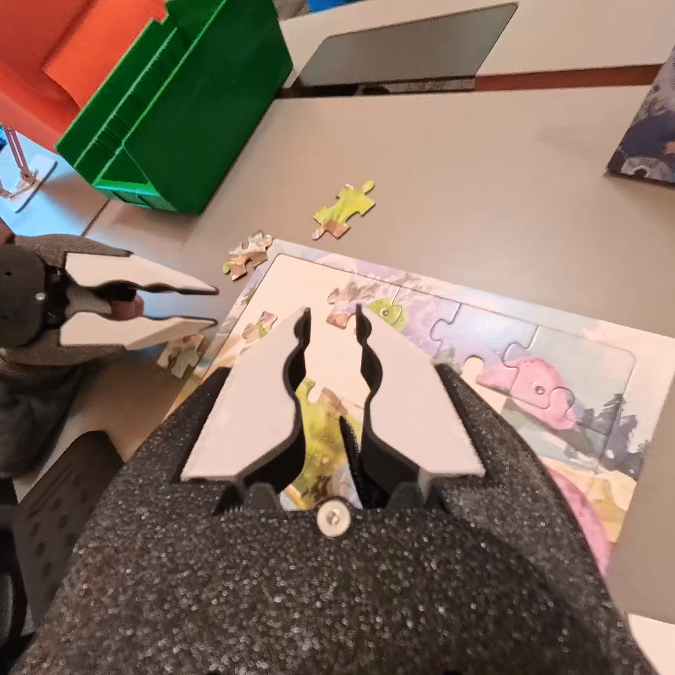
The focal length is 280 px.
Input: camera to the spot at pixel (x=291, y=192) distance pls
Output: About 312 millimetres.
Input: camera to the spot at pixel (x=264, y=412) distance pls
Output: About 77 millimetres.
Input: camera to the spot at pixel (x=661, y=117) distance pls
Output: About 154 millimetres.
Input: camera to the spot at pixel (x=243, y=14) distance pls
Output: About 326 millimetres.
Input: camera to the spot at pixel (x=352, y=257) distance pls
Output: About 247 millimetres.
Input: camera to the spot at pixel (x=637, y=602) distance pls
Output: About 119 millimetres.
